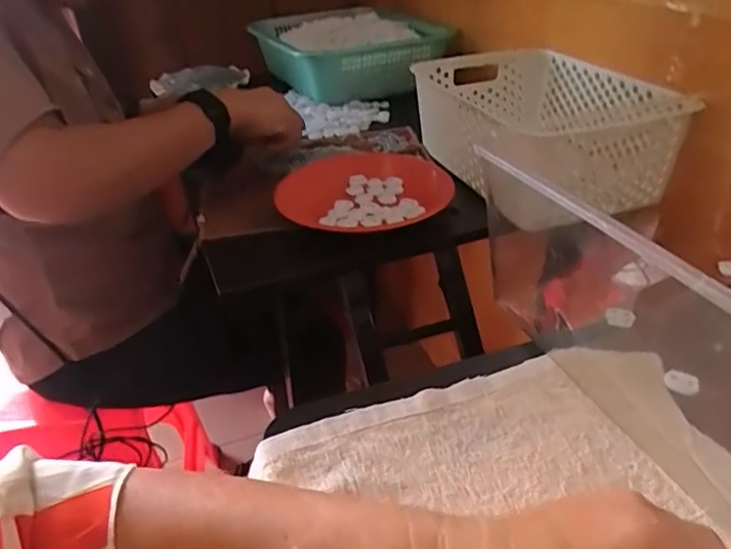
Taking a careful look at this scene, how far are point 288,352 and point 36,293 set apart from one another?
32.5 cm

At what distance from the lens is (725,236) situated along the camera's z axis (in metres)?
0.588

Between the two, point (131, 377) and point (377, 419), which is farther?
point (131, 377)

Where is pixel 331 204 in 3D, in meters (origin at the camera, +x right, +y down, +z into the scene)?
(-0.038, -0.078, 0.669)

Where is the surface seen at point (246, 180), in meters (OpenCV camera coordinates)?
(-0.135, -0.106, 0.680)

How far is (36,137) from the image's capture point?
1.863ft

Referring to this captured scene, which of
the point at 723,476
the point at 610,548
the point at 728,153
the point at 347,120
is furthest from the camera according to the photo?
the point at 347,120

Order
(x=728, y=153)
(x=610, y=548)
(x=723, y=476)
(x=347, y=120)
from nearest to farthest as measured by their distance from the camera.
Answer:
(x=610, y=548), (x=723, y=476), (x=728, y=153), (x=347, y=120)

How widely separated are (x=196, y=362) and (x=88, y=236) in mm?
216

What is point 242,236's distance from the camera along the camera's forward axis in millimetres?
650

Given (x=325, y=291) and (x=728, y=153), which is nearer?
(x=728, y=153)

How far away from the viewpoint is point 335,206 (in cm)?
66.5

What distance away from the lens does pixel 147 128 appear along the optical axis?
61.9cm

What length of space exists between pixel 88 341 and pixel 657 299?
0.657m

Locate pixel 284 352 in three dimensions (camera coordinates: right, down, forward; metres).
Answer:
(-0.114, 0.110, 0.841)

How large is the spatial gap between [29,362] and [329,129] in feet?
1.707

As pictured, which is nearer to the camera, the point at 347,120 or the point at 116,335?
the point at 116,335

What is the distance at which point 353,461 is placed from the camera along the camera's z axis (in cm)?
37.7

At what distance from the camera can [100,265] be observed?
2.478 feet

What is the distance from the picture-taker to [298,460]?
382 mm

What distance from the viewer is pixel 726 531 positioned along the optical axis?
329 mm

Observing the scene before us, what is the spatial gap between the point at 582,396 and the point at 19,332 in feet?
2.228
